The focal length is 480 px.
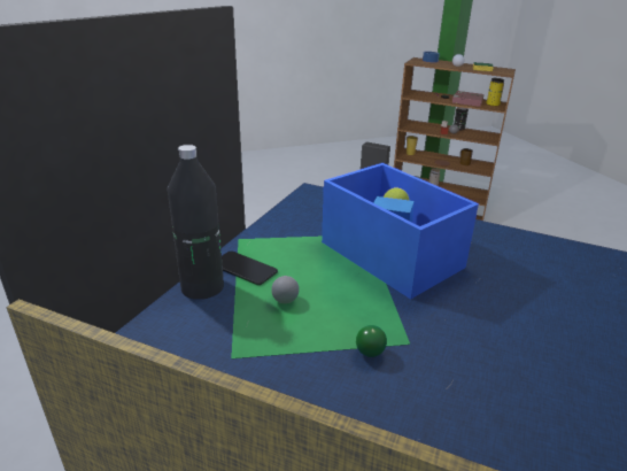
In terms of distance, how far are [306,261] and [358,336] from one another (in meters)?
0.328

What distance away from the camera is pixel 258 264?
1116 millimetres

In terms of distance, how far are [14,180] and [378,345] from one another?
733 mm

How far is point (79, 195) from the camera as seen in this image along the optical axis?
1.079 meters

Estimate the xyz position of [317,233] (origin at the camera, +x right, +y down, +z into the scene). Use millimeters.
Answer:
(12, -5, 1264)

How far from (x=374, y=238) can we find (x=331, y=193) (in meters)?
0.160

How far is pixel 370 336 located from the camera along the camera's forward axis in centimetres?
84.3

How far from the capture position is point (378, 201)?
3.585 ft

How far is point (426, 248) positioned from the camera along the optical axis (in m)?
0.981

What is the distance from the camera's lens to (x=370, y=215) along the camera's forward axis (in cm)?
104.4

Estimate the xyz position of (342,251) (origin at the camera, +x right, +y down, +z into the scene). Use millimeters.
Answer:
(72, 37, 1164)

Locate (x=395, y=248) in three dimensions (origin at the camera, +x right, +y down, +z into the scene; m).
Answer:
(0.175, 0.028, 1.012)

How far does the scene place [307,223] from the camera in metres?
1.312

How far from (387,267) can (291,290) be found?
0.224 m

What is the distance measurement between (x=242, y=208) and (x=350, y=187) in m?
0.617

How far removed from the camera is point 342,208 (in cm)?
111.4

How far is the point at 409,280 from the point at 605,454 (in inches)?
17.94

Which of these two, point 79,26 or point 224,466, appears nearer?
point 224,466

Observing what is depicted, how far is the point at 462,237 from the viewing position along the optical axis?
1059mm
